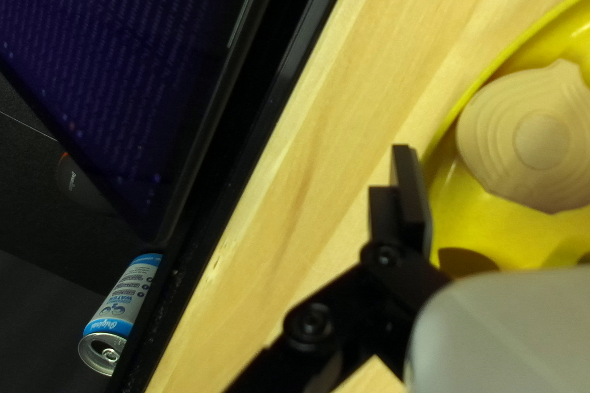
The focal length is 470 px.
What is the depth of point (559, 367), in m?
0.06
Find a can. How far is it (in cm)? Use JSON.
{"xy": [123, 311], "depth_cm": 44.2}
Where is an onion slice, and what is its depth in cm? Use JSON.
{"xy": [540, 139], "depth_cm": 16.9}
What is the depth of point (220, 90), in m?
0.16
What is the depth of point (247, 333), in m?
0.24
